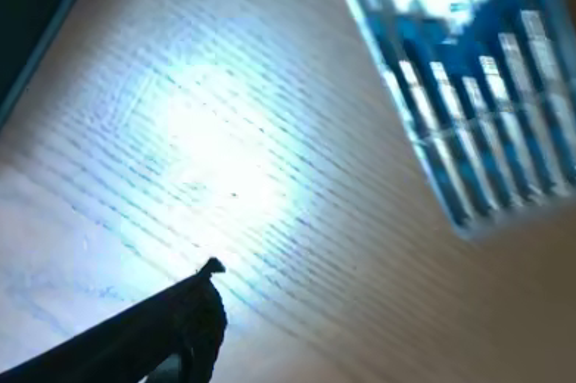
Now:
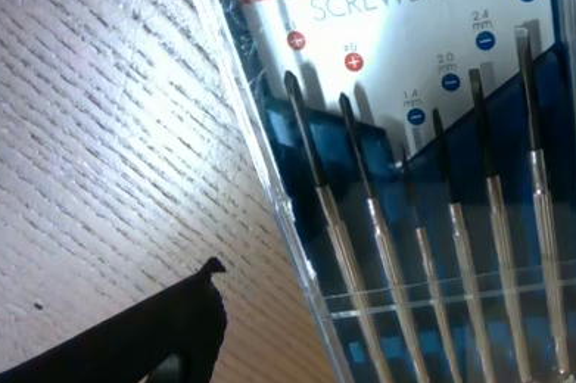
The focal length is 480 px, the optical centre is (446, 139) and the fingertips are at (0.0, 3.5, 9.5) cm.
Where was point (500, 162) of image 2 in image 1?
[512, 24]
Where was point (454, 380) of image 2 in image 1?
[509, 189]
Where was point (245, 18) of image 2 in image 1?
out of view
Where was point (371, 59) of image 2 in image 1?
out of view
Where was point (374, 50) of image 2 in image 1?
out of view
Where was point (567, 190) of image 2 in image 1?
[552, 33]
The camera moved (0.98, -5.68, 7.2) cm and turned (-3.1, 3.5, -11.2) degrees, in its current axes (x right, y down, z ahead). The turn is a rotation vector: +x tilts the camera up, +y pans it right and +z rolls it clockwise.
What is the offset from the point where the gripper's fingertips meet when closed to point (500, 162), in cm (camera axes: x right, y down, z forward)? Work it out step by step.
Same point in image 1: (512, 24)
Lens distortion: small
Without the rotation = (512, 24) rotated by (3.1, -3.5, 11.2) degrees = (507, 10)
Shift in y = 10 - 162 = -152 px
Pixels from centre = 10 - 139 = -129 px
Depth = (focal length * move down - pixels from centre * move ahead) / shift = (480 * (-5.68) - (-129) * 7.2) / (-152) = (-2726.4 - (-928.8)) / (-152) = -1797.6 / (-152) = 11.8 cm
Right of the camera = (x - centre x) * depth / focal length = (500 - 446) * 11.8 / 480 = 1.3 cm
Down from the camera = (y - centre y) * depth / focal length = (162 - 139) * 11.8 / 480 = 0.6 cm
From the fingertips = (right, down, depth) - fingertips = (1.3, 0.6, 11.8) - (0.0, 3.5, 9.5) = (1.3, -2.9, 2.3) cm
Is that point where the fingertips would close? no
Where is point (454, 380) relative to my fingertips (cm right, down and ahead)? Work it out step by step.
Same point in image 1: (509, 189)
Lens distortion: small
Without the rotation = (509, 189) rotated by (3.1, -3.5, 11.2) degrees = (471, 171)
Shift in y = 171 - 380 = -209 px
Pixels from centre = 171 - 139 = 32 px
Depth = (focal length * move down - pixels from centre * move ahead) / shift = (480 * (-5.68) - 32 * 7.2) / (-209) = (-2726.4 - 230.4) / (-209) = -2956.8 / (-209) = 14.1 cm
Right of the camera = (x - centre x) * depth / focal length = (454 - 446) * 14.1 / 480 = 0.2 cm
Down from the camera = (y - centre y) * depth / focal length = (380 - 139) * 14.1 / 480 = 7.1 cm
From the fingertips = (right, down, depth) - fingertips = (0.2, 7.1, 14.1) - (0.0, 3.5, 9.5) = (0.2, 3.6, 4.6) cm
Is that point where the fingertips would close? no
